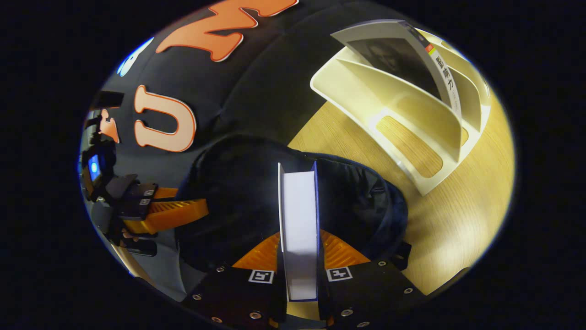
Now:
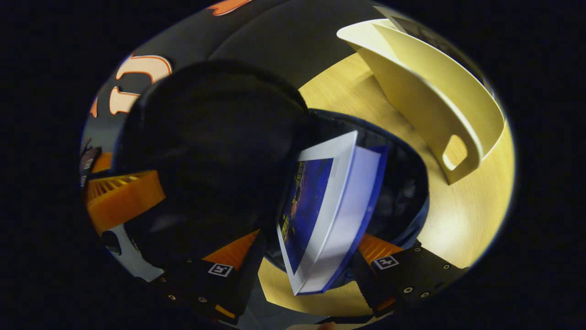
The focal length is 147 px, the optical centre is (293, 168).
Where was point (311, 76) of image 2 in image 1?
[312, 114]
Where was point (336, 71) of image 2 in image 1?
[330, 108]
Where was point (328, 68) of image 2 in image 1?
[323, 105]
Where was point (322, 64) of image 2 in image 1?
[318, 103]
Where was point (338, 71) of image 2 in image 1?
[331, 107]
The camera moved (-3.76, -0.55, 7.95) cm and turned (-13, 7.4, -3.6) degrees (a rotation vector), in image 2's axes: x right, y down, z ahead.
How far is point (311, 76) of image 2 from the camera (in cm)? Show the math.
Match in image 1: (312, 114)
Lens distortion: too large to triangulate
Estimated depth ≈ 35.4 cm
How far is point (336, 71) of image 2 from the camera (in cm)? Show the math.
Match in image 1: (330, 108)
Lens distortion: too large to triangulate
Estimated depth ≈ 33.0 cm
